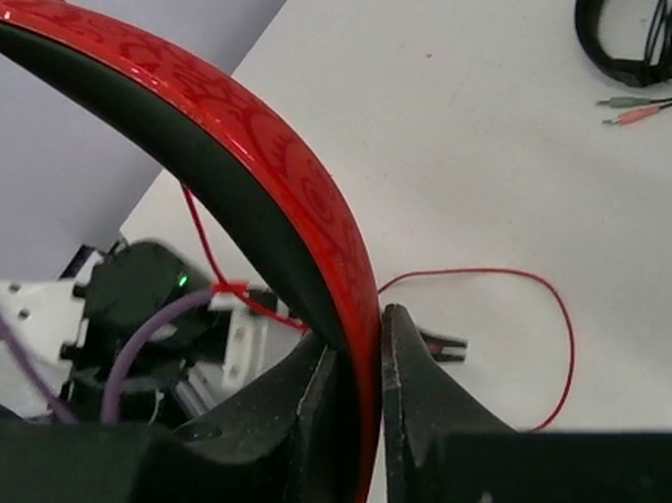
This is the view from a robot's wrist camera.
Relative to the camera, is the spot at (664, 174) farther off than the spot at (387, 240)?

no

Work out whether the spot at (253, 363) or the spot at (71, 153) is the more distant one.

I think the spot at (71, 153).

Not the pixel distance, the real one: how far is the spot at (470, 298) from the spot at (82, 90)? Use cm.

Just about 47.6 cm.

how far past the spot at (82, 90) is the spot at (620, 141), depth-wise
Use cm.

The spot at (620, 141) is 40.8 cm farther back.

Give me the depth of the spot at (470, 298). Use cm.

Approximately 54.9 cm.

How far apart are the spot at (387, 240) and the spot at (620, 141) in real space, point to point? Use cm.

It comes to 24.1 cm.

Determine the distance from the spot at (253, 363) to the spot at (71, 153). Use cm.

Best guess: 64.8 cm.

